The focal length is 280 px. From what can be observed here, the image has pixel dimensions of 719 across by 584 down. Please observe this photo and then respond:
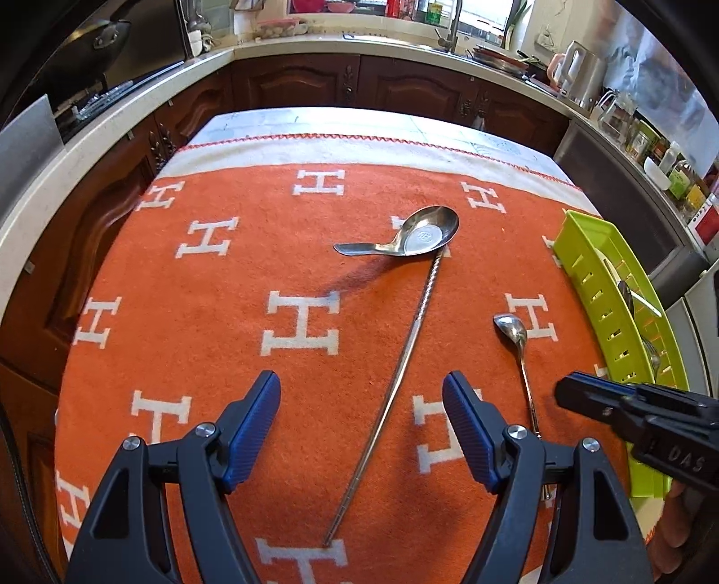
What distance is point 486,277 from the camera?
0.667ft

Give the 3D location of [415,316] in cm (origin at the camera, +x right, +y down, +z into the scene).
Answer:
(3.7, 0.7, 17.6)

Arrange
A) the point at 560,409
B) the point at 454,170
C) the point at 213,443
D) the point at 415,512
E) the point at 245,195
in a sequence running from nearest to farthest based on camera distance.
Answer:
the point at 213,443 < the point at 415,512 < the point at 560,409 < the point at 245,195 < the point at 454,170

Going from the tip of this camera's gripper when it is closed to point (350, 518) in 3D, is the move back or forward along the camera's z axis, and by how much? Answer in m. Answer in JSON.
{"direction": "back", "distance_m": 0.019}

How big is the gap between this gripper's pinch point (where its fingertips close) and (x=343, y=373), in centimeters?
2.5

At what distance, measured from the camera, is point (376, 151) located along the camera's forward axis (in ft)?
0.94

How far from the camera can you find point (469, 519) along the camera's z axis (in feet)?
0.37

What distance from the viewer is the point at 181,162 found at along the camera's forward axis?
0.838 feet

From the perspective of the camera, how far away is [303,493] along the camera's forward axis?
0.382ft

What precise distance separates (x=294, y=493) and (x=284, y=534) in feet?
0.08

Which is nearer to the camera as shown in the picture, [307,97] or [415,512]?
[415,512]

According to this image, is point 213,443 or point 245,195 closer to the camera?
point 213,443

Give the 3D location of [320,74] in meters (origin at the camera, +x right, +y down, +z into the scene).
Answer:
(-0.102, -0.624, 0.551)

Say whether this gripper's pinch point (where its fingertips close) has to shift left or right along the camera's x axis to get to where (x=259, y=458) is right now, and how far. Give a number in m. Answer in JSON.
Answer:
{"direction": "left", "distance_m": 0.052}

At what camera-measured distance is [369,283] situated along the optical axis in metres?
0.19

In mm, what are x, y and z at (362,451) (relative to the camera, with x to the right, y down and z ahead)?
(2, 77, 131)

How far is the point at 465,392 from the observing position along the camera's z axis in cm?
9.7

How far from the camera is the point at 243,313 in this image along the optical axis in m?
0.17

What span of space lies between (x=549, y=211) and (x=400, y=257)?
0.24 meters

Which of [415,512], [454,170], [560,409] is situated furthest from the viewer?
[454,170]

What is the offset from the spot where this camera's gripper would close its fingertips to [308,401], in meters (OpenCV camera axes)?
(-0.027, 0.018, 0.012)

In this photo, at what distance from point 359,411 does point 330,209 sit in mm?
162

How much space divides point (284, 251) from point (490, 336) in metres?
0.16

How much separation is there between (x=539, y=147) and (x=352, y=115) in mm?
819

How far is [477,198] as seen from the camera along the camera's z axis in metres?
0.26

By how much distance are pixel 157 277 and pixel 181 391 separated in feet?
0.31

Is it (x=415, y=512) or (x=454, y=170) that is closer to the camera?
(x=415, y=512)
